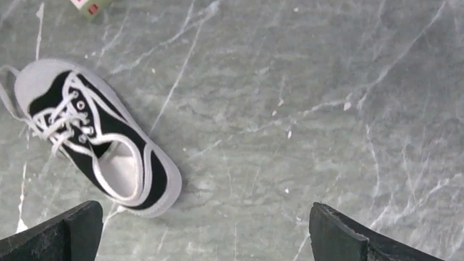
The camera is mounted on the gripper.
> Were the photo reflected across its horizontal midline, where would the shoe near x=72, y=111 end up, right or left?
left
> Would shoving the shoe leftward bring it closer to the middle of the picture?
no
